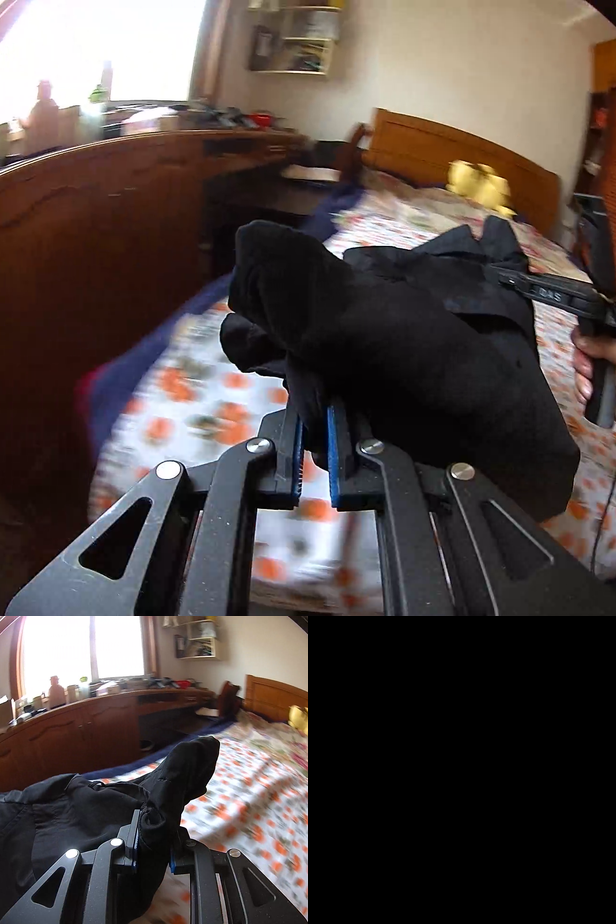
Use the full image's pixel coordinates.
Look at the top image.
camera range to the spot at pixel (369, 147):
165.2 centimeters
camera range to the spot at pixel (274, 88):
166.1 centimeters
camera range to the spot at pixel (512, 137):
139.0 centimeters
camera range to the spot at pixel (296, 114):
174.3 centimeters
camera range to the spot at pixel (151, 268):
77.4 centimeters
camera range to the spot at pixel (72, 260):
48.9 centimeters
